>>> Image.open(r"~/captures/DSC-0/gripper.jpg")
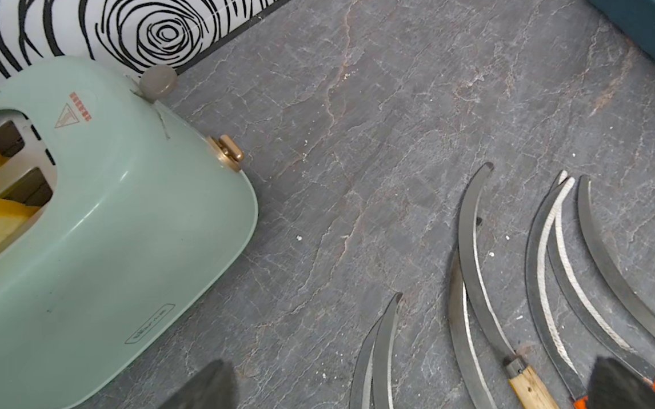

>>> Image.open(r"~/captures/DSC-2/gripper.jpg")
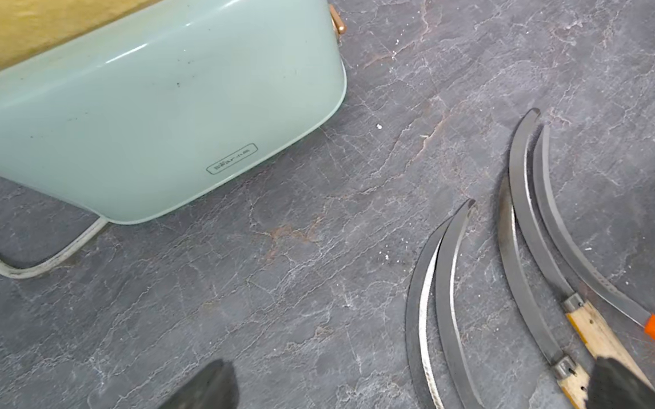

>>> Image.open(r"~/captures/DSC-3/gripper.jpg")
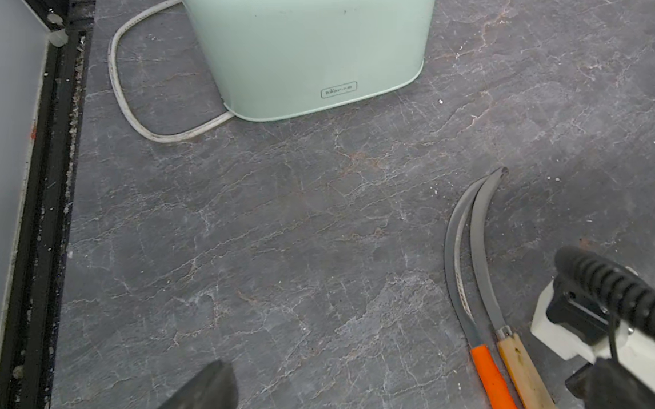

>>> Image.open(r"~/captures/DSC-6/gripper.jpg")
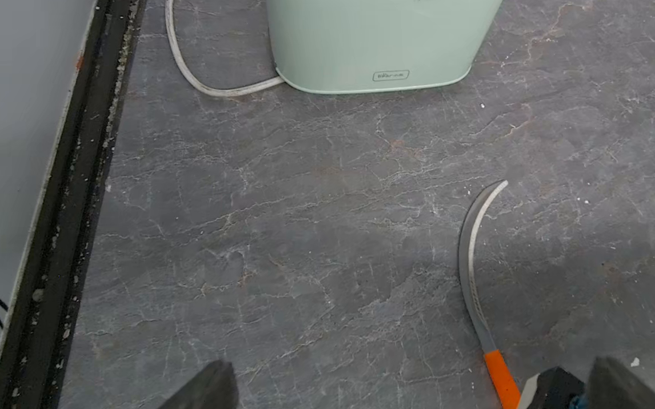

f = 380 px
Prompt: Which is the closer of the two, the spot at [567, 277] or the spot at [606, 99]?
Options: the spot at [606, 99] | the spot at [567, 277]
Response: the spot at [567, 277]

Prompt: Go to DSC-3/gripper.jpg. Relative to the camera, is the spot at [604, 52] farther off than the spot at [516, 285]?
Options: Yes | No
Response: Yes

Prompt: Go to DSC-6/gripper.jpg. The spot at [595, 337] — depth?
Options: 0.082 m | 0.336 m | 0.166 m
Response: 0.336 m

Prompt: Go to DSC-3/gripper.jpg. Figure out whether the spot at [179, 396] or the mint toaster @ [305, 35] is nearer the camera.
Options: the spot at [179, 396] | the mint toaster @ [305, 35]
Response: the spot at [179, 396]

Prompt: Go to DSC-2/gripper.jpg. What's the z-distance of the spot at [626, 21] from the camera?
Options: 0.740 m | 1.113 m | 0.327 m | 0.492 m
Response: 0.327 m

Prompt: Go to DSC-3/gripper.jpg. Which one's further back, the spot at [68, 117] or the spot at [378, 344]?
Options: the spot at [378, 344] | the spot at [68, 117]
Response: the spot at [68, 117]

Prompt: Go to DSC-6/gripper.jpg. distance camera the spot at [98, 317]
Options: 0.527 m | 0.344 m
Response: 0.344 m

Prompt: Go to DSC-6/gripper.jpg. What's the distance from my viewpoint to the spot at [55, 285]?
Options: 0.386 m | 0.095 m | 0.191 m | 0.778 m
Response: 0.386 m

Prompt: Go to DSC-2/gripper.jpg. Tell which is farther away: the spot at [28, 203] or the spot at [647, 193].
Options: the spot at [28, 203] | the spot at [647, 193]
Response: the spot at [28, 203]

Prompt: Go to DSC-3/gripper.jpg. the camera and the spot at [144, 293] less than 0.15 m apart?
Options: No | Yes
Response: No

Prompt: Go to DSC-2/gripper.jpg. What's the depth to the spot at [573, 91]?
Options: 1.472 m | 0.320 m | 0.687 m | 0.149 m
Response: 0.320 m

